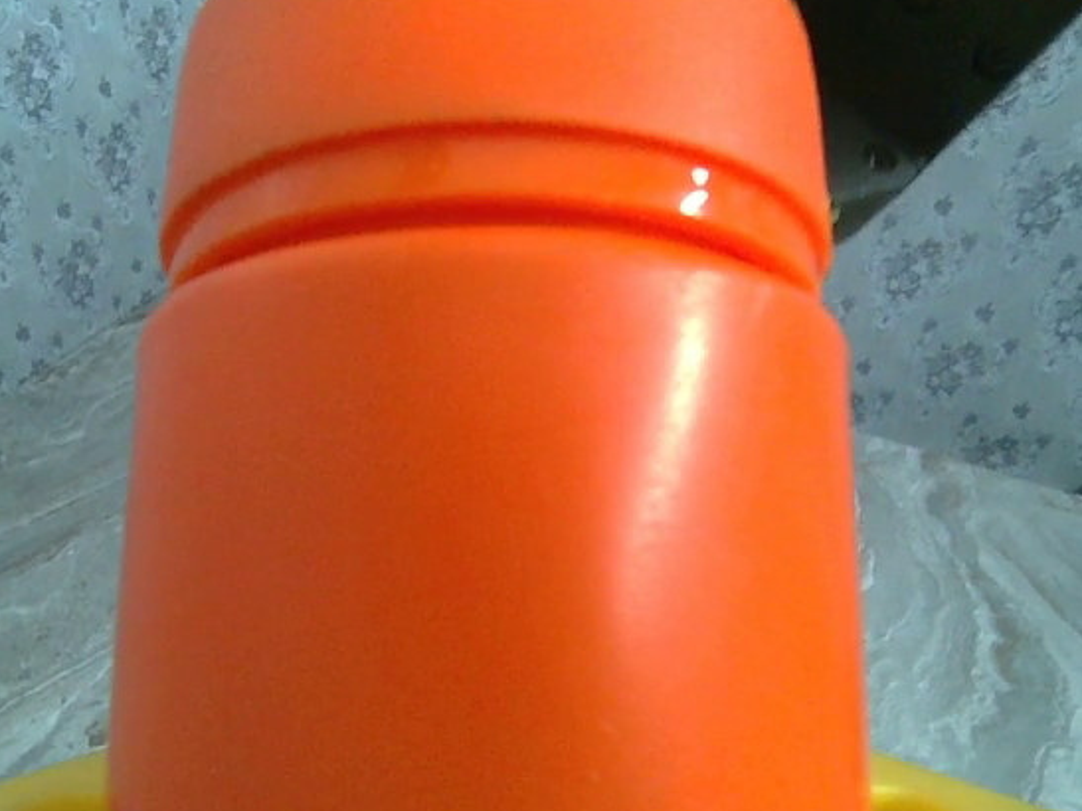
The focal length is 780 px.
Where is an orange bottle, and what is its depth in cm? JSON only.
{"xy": [479, 582], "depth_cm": 4.6}
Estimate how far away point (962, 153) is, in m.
0.50
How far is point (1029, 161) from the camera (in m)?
0.49
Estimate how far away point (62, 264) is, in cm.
53.0
